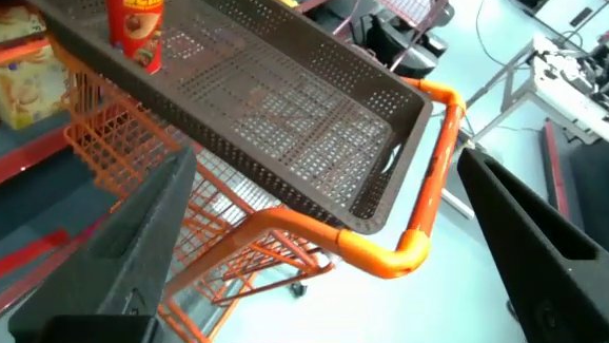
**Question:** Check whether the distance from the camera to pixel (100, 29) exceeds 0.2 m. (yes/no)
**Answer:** Yes.

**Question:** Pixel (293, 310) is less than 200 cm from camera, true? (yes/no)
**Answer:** Yes.

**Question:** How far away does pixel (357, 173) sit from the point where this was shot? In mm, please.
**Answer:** 536 mm.

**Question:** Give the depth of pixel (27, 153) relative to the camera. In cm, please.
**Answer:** 64.0 cm.

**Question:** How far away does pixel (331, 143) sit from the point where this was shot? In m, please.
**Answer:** 0.558 m.

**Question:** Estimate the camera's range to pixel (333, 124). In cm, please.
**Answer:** 58.5 cm.

